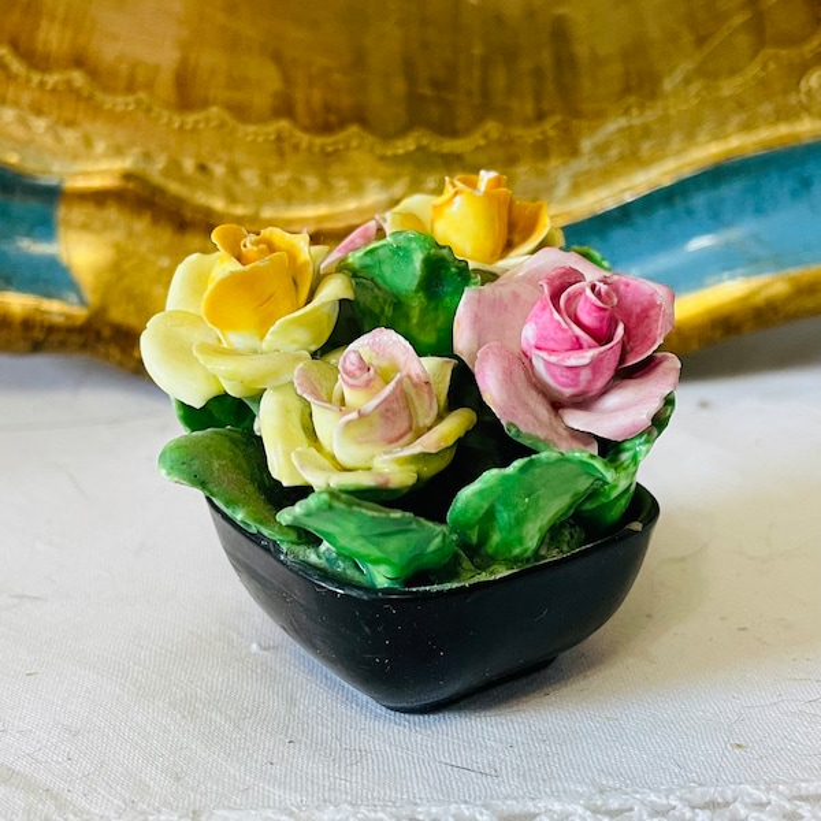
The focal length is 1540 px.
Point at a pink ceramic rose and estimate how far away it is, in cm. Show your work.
Location: (568, 349)
Edge pixels: (456, 314), (678, 382)
Size in the image = √((678 − 456)² + (382 − 314)²) = 232 px
Real size ≈ 3.1 cm
Distance = focal length × real size / size in the image = 1540 × 3.1 / 232 = 20.6 cm
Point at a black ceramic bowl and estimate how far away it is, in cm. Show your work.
Location: (449, 617)
Edge pixels: (277, 621), (621, 601)
Size in the image = √((621 − 277)² + (621 − 601)²) = 345 px
Real size ≈ 4.8 cm
Distance = focal length × real size / size in the image = 1540 × 4.8 / 345 = 21.4 cm
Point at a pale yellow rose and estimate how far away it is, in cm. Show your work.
Location: (363, 419)
Edge pixels: (264, 438), (472, 411)
Size in the image = √((472 − 264)² + (438 − 411)²) = 210 px
Real size ≈ 2.7 cm
Distance = focal length × real size / size in the image = 1540 × 2.7 / 210 = 19.8 cm
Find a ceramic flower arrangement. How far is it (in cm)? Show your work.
Location: (416, 389)
Edge pixels: (149, 372), (671, 393)
Size in the image = √((671 − 149)² + (393 − 372)²) = 522 px
Real size ≈ 7.0 cm
Distance = focal length × real size / size in the image = 1540 × 7.0 / 522 = 20.7 cm
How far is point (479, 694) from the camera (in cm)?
22.6
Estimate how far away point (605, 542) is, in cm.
21.4
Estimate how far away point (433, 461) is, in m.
0.20
